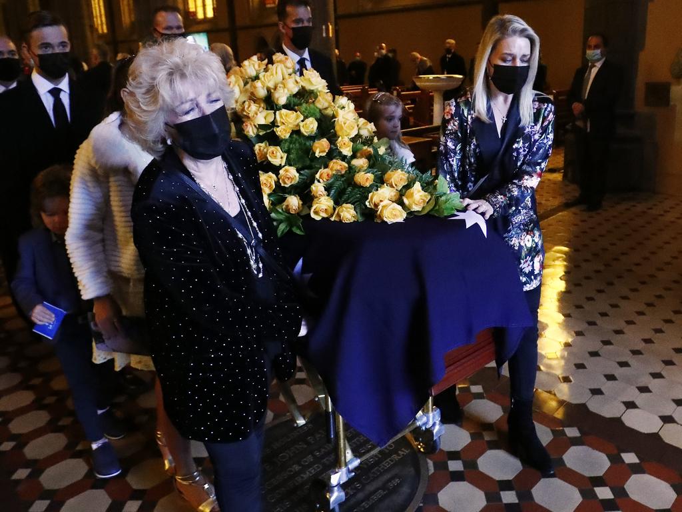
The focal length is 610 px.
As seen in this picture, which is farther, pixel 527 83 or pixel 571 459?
pixel 571 459

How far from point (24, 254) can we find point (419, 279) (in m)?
1.83

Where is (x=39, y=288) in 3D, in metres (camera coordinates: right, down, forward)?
(-1.33, 0.14, 2.68)

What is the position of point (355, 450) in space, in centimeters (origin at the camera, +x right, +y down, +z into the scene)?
(7, 89, 278)

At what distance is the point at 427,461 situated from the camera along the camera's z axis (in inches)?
110

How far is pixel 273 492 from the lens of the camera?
2.59 meters

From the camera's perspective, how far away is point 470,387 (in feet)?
11.2

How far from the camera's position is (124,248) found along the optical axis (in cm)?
220

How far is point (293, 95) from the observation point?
2.09 metres

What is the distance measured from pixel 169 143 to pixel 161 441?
1492 millimetres

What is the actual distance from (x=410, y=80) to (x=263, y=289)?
1719 centimetres

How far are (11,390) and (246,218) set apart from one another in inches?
108

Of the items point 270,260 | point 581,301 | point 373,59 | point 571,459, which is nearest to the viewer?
point 270,260

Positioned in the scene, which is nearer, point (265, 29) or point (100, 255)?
point (100, 255)

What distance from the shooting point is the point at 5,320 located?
4.70m

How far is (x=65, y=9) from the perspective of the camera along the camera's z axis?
14125 millimetres

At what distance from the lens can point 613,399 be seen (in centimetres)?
323

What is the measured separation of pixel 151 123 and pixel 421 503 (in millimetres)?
1873

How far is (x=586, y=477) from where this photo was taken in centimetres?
263

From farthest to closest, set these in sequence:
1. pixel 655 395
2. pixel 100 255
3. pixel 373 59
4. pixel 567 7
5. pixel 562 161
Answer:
pixel 373 59, pixel 567 7, pixel 562 161, pixel 655 395, pixel 100 255

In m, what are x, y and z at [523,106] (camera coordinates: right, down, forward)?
(0.70, -0.57, 2.32)

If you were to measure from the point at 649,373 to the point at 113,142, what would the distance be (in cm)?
312

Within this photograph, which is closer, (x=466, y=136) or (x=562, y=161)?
(x=466, y=136)
